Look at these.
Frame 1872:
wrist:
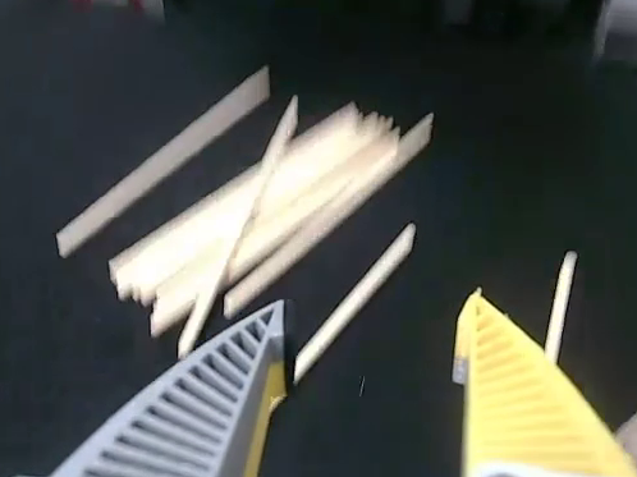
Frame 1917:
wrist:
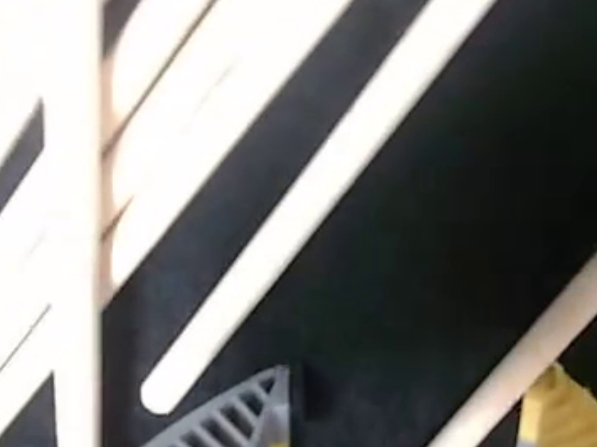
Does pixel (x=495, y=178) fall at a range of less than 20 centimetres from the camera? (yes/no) Yes
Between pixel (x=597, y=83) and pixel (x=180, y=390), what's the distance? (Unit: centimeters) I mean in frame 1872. 43.6
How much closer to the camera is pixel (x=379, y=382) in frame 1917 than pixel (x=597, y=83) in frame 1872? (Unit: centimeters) 29.9
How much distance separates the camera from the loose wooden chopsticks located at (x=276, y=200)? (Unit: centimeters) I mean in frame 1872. 37.9
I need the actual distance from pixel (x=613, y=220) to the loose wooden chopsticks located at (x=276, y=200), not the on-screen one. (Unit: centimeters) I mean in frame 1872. 21.1
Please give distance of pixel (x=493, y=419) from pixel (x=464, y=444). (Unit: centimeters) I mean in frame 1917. 0.8
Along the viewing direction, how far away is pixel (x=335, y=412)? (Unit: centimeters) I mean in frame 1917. 14.0
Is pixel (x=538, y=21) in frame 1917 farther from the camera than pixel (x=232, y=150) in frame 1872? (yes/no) No
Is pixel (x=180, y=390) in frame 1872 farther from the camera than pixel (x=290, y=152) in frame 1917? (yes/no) No
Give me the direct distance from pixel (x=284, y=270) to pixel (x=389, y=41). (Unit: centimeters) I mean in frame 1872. 25.1
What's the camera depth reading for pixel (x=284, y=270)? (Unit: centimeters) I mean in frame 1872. 34.2
